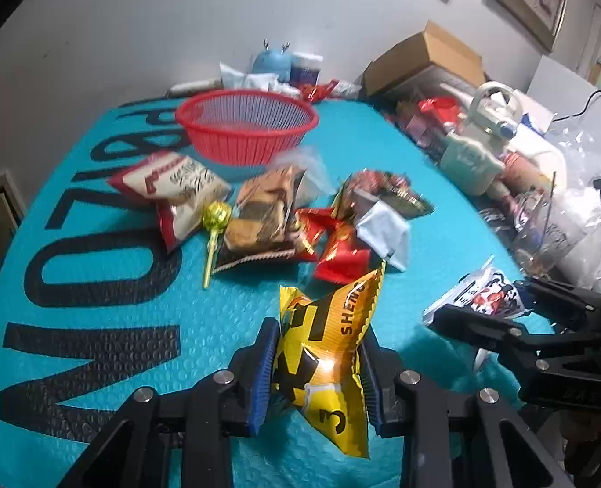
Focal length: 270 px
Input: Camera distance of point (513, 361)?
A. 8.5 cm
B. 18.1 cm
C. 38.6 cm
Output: A
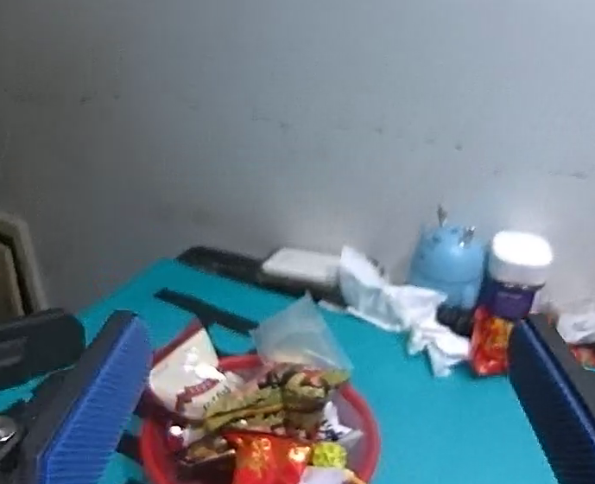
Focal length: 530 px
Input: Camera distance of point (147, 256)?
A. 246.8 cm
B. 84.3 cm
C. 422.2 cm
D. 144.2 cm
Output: B
